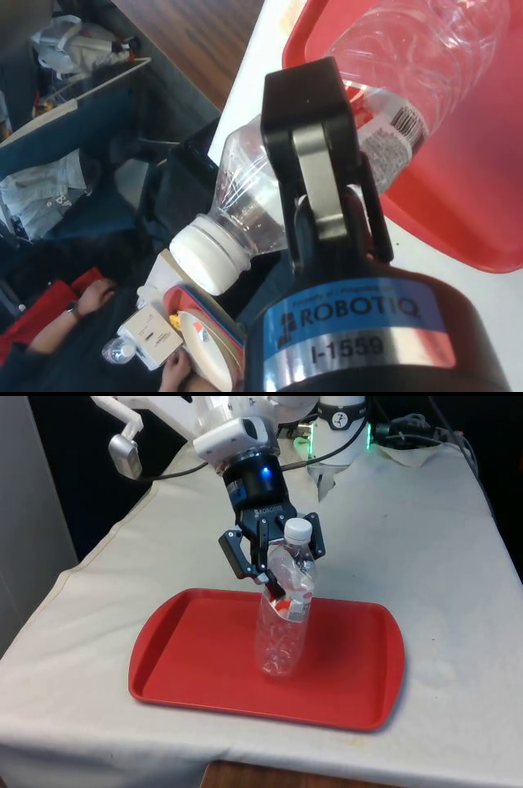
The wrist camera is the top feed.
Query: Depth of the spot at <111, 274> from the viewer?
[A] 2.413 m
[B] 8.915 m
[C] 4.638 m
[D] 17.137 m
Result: [A] 2.413 m
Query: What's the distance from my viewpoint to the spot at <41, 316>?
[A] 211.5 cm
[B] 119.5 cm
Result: [A] 211.5 cm
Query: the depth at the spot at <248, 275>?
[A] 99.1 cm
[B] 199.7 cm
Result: [B] 199.7 cm
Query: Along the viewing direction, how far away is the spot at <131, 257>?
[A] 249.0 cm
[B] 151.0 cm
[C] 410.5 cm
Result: [A] 249.0 cm
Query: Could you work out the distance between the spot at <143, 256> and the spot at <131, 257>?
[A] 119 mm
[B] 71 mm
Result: [B] 71 mm
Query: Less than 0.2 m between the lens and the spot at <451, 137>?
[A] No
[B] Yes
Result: [A] No
